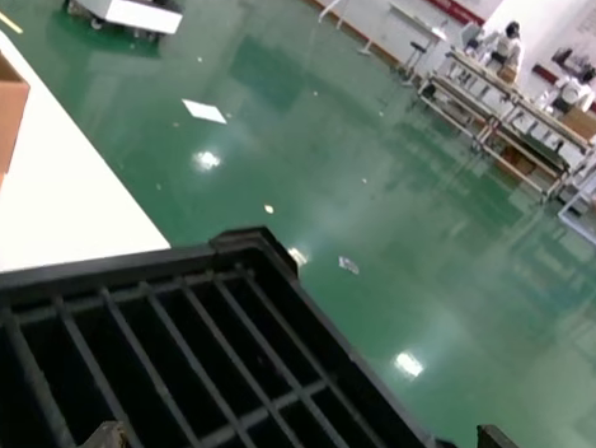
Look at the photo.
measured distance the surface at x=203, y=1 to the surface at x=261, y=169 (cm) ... 319.3
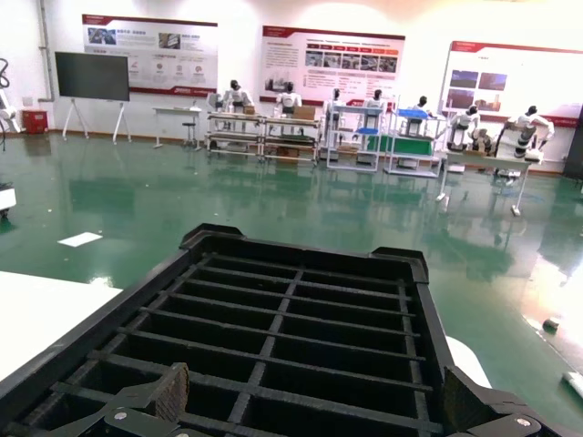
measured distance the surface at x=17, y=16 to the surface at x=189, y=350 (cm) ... 802.5
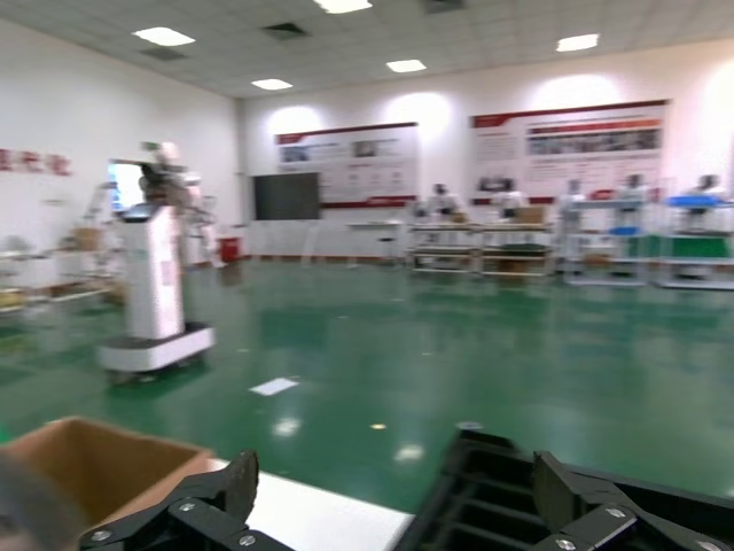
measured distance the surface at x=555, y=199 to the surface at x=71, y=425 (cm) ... 734.9
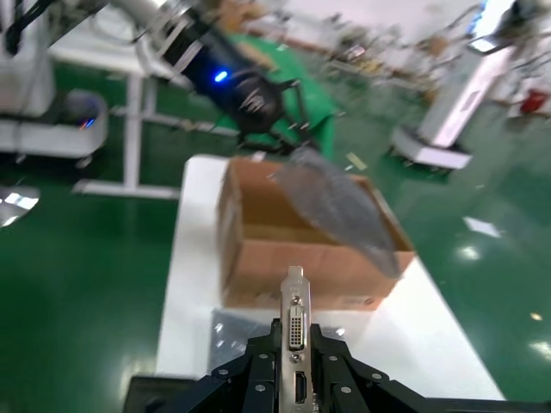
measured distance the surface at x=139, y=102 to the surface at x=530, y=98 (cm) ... 835.6
